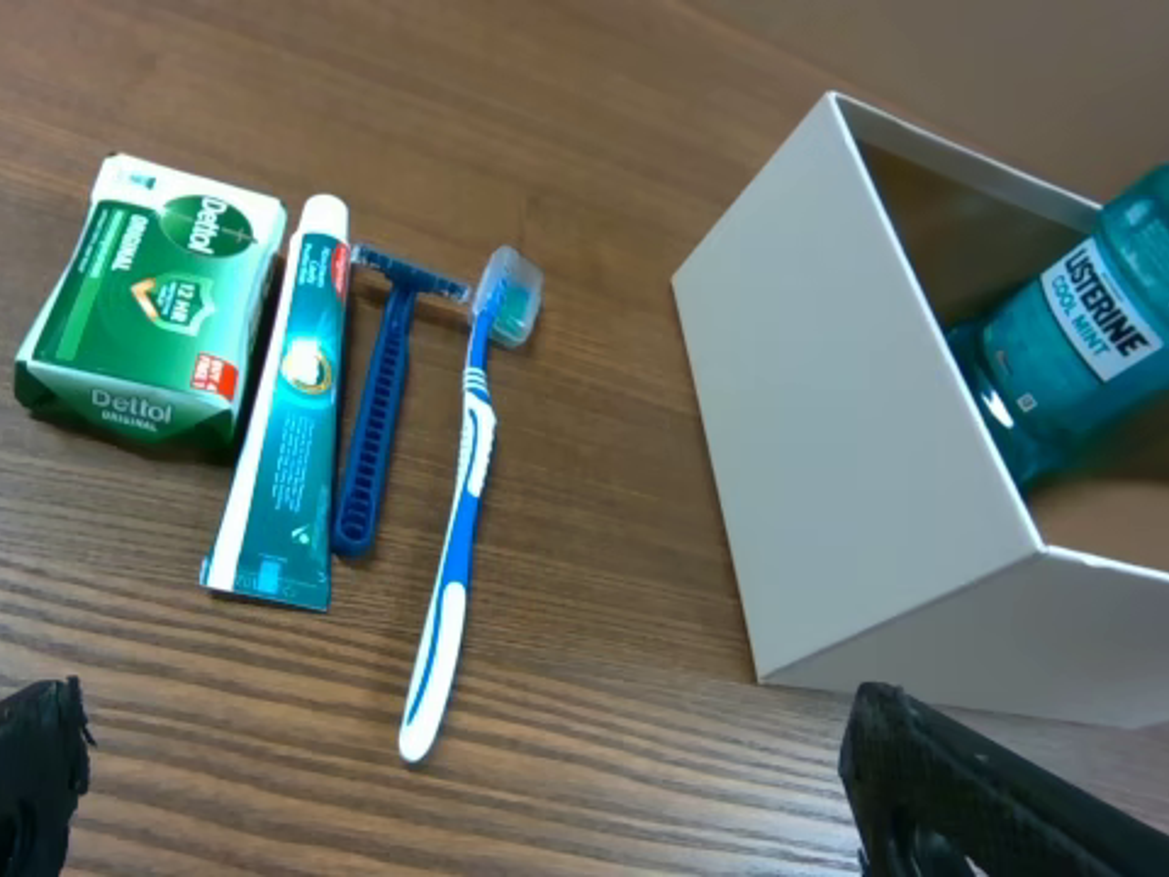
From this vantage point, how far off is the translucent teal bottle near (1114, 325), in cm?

Roughly 30.1 centimeters.

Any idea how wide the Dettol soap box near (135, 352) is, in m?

Roughly 0.052 meters.

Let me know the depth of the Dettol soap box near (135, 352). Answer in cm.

Roughly 20.5 centimeters.

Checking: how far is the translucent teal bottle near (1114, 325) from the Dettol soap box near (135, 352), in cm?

Roughly 35.0 centimeters.

